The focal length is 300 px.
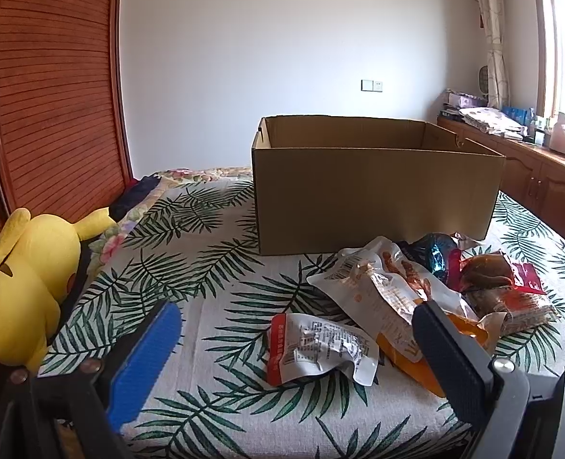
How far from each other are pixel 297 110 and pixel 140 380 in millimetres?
2131

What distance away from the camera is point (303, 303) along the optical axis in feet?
0.854

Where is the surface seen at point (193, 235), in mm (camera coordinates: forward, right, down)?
(372, -116, 8)

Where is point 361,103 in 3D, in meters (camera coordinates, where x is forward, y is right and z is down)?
(1.979, 0.574, -0.928)

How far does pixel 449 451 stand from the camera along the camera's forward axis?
12.8 centimetres

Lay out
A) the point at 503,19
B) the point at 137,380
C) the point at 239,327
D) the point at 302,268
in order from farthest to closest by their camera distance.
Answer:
the point at 503,19 > the point at 302,268 > the point at 239,327 > the point at 137,380

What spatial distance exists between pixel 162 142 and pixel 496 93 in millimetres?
2497

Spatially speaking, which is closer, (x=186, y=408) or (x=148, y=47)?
(x=186, y=408)

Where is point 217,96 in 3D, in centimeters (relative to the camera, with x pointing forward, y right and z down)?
(192.4, -47.3, -94.3)

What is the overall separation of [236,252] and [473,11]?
2691 millimetres

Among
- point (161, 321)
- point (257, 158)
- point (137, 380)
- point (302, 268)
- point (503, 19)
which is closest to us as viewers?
point (137, 380)

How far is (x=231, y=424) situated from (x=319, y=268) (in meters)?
0.187

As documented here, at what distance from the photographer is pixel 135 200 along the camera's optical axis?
97.2cm

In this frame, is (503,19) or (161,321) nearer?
(161,321)

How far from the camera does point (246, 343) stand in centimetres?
22.1

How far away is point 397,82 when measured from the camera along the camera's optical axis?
1.892 metres

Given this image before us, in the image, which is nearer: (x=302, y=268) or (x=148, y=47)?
(x=302, y=268)

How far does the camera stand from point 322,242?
0.321 meters

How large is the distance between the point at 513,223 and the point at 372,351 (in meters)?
0.363

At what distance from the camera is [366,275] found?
240mm

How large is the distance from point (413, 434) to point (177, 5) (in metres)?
2.383

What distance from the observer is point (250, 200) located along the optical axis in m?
0.466

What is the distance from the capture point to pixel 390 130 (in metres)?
0.476
